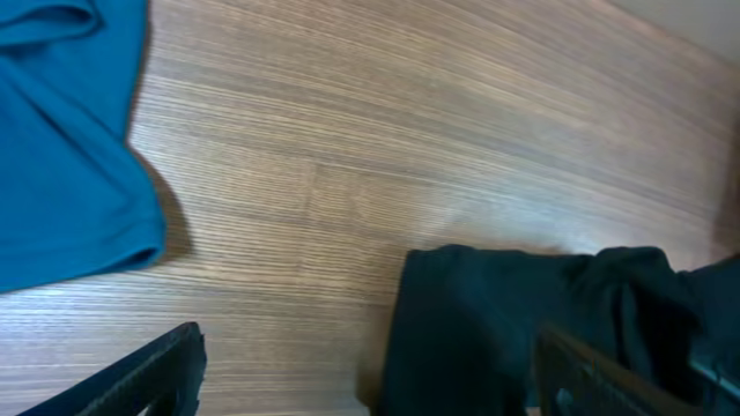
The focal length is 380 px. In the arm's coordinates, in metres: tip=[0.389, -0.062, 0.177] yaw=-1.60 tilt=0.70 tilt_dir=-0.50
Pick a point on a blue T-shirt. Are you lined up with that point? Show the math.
Blue T-shirt: at (58, 138)
Where the gripper would land if lowered straight down: (274, 292)
Gap right in the picture: about -0.131 m
Gap up in the picture: about 0.090 m
Picture right, in the arm's axes = (cos(yaw), sin(yaw)) = (cos(-1.60), sin(-1.60)) = (-0.029, -1.000)
Picture up, in the arm's axes = (-sin(yaw), cos(yaw)) = (1.000, -0.029)
Move = gap right * picture right + gap up * picture up = -0.131 * (-0.029, -1.000) + 0.090 * (1.000, -0.029) = (0.094, 0.128) m
Goal = tip + move = (0.389, -0.062) + (0.094, 0.128) = (0.483, 0.066) m
Length of the move = sqrt(0.094^2 + 0.128^2) = 0.159 m
Lined up (within 0.02 m)? 0.159 >= 0.02, so no
